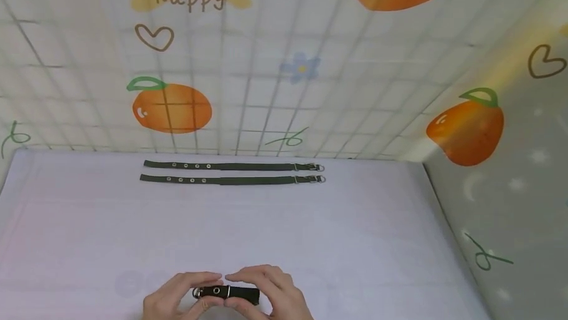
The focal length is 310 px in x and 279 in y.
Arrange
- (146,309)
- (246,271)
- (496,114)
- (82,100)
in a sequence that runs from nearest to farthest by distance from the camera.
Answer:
(146,309) → (246,271) → (82,100) → (496,114)

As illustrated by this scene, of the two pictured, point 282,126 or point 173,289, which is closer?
point 173,289

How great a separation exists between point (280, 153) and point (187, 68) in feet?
1.147

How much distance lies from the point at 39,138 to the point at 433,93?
84.3 cm

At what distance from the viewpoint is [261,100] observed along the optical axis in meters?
0.601

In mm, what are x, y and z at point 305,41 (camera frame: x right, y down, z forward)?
(30, -200, 497)

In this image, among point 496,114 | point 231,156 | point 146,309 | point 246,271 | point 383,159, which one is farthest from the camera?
point 383,159

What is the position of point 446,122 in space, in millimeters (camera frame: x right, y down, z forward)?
(352, -90, 758)

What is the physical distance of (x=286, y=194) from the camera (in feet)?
2.358

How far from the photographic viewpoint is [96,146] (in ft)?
2.253

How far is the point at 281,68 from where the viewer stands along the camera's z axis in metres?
0.536

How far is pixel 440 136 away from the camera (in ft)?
2.558

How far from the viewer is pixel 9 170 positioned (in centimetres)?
63.2

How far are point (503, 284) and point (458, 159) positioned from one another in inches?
10.73

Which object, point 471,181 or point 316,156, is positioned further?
point 316,156

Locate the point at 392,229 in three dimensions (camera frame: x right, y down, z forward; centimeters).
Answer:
(23.4, 17.0, 72.3)

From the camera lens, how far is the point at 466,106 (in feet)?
2.306

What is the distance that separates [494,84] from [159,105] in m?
0.611

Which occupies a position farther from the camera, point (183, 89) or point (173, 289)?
point (183, 89)

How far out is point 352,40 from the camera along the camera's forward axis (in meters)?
0.503

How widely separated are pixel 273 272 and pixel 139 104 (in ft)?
1.368

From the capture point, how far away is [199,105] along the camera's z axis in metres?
0.599

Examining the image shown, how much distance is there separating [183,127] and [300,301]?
0.449m
